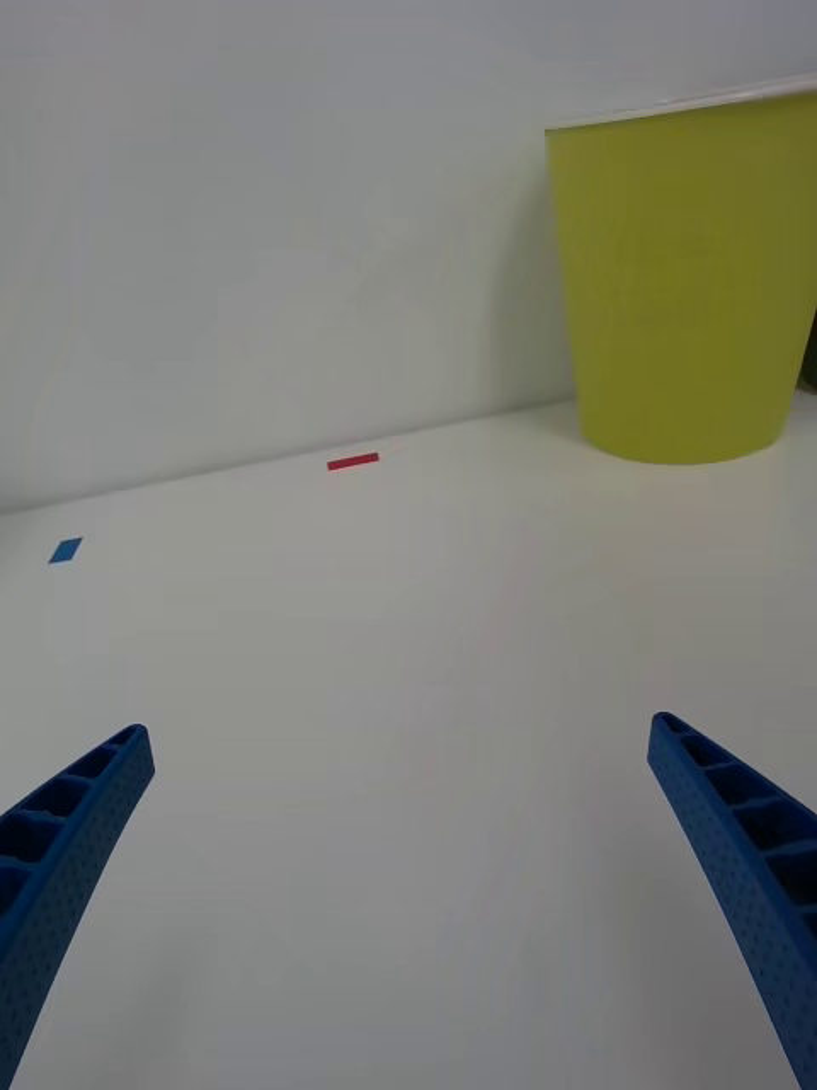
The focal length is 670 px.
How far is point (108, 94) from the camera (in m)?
0.463
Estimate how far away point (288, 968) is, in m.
0.235
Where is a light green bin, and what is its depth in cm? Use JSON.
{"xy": [691, 288], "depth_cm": 41.9}
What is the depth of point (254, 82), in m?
0.473
